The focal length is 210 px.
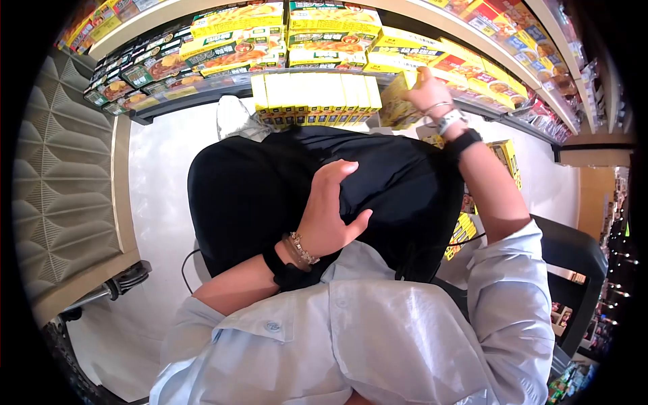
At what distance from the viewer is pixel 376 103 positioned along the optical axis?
14.59 inches

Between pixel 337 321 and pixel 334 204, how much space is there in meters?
0.135

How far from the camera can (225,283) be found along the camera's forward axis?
24.8 centimetres

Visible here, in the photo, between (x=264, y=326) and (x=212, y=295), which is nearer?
(x=264, y=326)

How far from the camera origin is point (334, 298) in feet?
0.688

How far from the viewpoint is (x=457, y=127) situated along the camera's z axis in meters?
0.241

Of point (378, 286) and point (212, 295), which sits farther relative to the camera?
point (212, 295)

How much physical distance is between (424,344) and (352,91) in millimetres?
407

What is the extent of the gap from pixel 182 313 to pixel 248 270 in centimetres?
12.5

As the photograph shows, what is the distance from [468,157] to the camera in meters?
0.230

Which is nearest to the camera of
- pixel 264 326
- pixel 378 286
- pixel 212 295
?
pixel 264 326

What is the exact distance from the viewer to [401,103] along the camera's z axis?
0.349 metres

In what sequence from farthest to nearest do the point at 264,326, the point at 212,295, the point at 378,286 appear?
the point at 212,295
the point at 378,286
the point at 264,326

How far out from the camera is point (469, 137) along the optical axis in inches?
9.02

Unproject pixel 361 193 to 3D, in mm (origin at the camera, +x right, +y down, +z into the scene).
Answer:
(65, -14, 394)

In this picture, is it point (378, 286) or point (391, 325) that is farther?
point (378, 286)

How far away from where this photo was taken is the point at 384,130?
53.2 centimetres

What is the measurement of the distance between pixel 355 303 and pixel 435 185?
233 mm

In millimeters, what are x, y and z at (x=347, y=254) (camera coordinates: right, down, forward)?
(36, 101, 382)

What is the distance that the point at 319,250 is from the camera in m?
0.264

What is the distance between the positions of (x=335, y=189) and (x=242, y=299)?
186mm

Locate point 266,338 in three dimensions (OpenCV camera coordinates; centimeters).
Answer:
(-5.8, 12.9, 15.6)

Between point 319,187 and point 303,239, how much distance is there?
70mm
